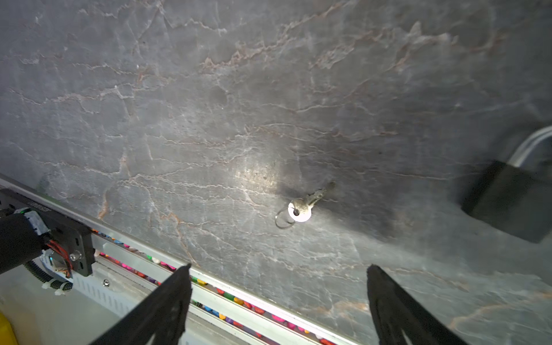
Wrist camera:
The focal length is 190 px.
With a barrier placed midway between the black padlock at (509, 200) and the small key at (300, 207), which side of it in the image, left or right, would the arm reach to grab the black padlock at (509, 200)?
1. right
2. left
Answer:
1.
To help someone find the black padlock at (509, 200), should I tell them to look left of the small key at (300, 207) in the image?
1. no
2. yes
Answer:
1.
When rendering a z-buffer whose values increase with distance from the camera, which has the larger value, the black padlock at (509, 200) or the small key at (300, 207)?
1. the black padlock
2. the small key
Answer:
2.
